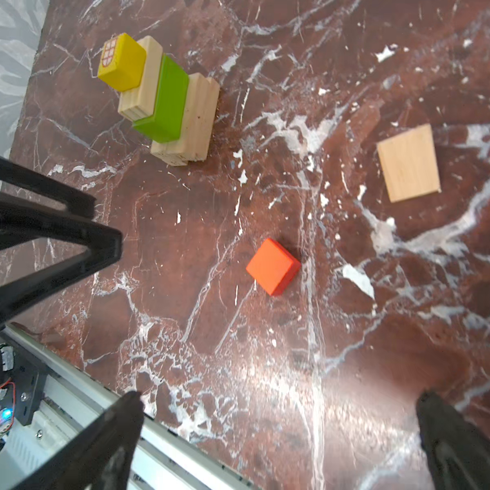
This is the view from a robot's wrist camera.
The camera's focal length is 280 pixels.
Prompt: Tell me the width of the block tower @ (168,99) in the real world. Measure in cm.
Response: The block tower @ (168,99) measures 6.9 cm across.

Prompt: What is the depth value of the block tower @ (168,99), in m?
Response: The range from the camera to the block tower @ (168,99) is 0.247 m.

